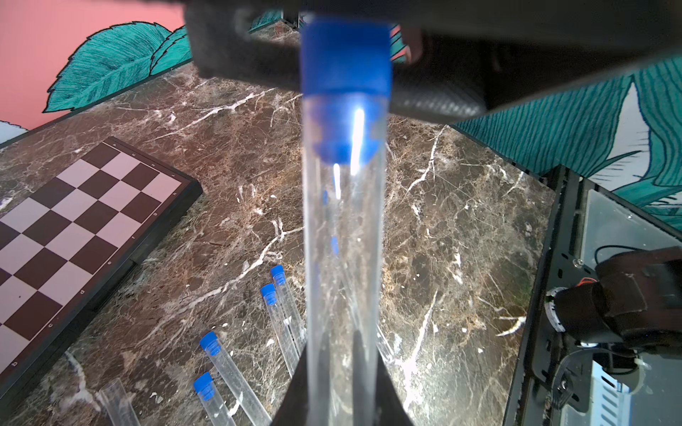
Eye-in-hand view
1. Let me know the depth of the spot at (568,349).
Approx. 304 mm
2. Roughly how far is the spot at (53,309) from the spot at (535,220) in the actual scene?
Approx. 652 mm
3. From this vantage point, how far off is the spot at (119,289)?
Approx. 274 mm
4. Depth check: is the spot at (442,387) in front of the spot at (535,220) from the camera's point of view? (Y/N)
Y
